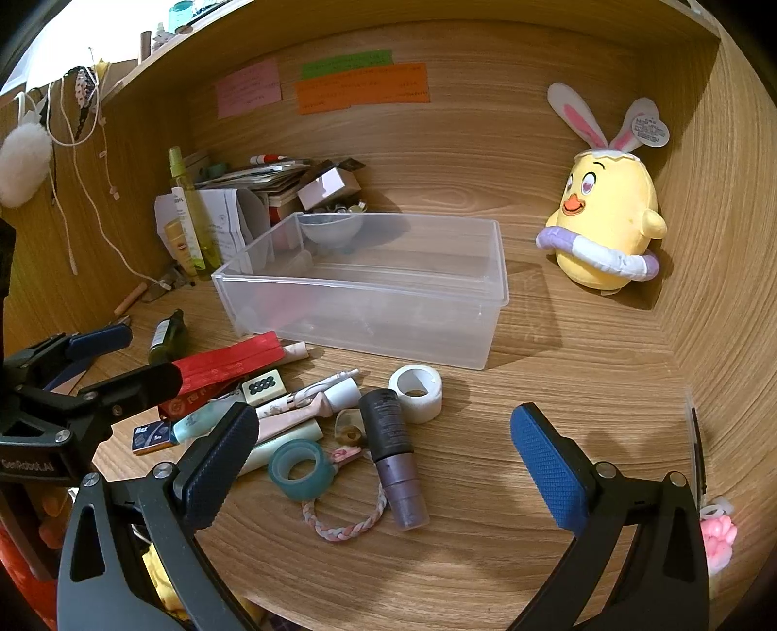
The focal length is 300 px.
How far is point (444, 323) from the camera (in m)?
0.22
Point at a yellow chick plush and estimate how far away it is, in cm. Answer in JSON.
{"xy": [602, 226], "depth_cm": 24.1}
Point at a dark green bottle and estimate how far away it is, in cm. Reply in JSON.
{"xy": [171, 338], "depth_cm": 25.2}
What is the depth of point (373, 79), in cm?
33.0
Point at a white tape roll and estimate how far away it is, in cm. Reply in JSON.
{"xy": [413, 377], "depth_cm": 22.0}
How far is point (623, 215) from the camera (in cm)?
22.2
